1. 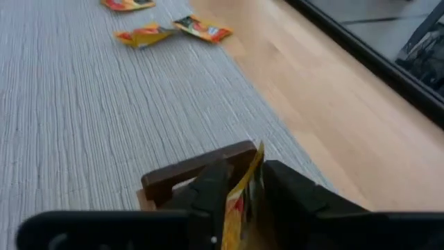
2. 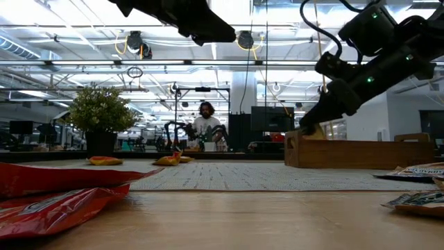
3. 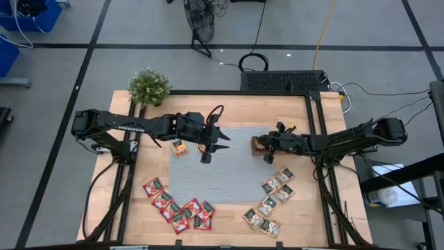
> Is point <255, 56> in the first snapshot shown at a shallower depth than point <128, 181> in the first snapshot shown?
no
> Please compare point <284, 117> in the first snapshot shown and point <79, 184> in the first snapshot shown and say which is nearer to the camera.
point <79, 184> in the first snapshot shown
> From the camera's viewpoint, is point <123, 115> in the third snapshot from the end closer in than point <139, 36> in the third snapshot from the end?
yes
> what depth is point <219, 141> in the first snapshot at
21.0 cm
